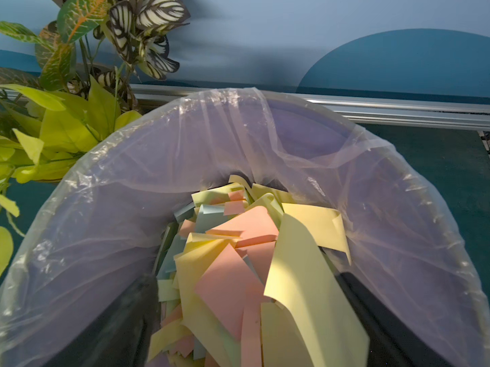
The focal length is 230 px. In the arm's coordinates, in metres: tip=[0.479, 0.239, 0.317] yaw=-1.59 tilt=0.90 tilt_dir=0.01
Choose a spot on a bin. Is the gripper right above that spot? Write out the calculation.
Bin: pixel (407, 215)
Spot straight below the gripper: (245, 283)
Error right in the picture ~ 0.105 m
Error up in the picture ~ 0.040 m
Picture right, in the arm's axes = (cos(yaw), sin(yaw)) = (cos(-1.59), sin(-1.59)) = (-0.019, -1.000)
Picture up, in the arm's axes = (-sin(yaw), cos(yaw)) = (1.000, -0.019)
Move = error right * picture right + error up * picture up = 0.105 * (-0.019, -1.000) + 0.040 * (1.000, -0.019) = (0.038, -0.106) m
New position = tip + move = (0.479, 0.239) + (0.038, -0.106) = (0.517, 0.133) m
Length of the move = sqrt(0.038**2 + (-0.106)**2) = 0.113 m
Lined up (within 0.02 m)? 0.113 >= 0.02, so no
